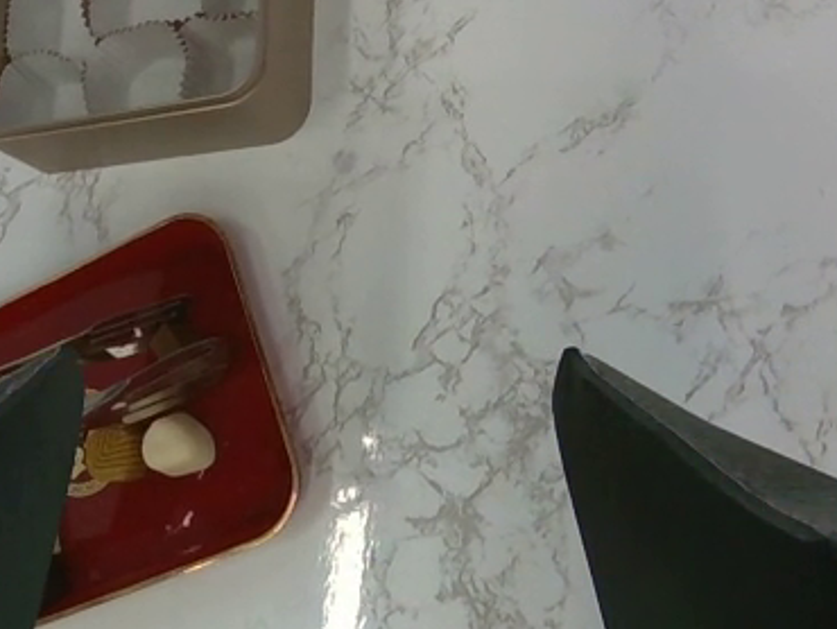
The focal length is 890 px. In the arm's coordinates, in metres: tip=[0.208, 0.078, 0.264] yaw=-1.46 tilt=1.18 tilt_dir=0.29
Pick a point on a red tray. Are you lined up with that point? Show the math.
Red tray: pixel (150, 530)
Going straight down, the gripper lands at: (548, 451)
Offset right in the picture ≈ -0.195 m
Offset up in the picture ≈ -0.034 m
Picture right, in the arm's axes = (cos(yaw), sin(yaw)) = (cos(-1.46), sin(-1.46)) = (0.111, -0.994)
Picture up, in the arm's axes = (-sin(yaw), cos(yaw)) = (0.994, 0.111)
Move = offset right * picture right + offset up * picture up = -0.195 * (0.111, -0.994) + (-0.034) * (0.994, 0.111) = (-0.055, 0.190) m
Goal = tip + move = (0.208, 0.078) + (-0.055, 0.190) = (0.153, 0.268) m
Length of the move = sqrt((-0.055)^2 + 0.190^2) = 0.198 m
Lined up (within 0.02 m)? 0.198 >= 0.02, so no
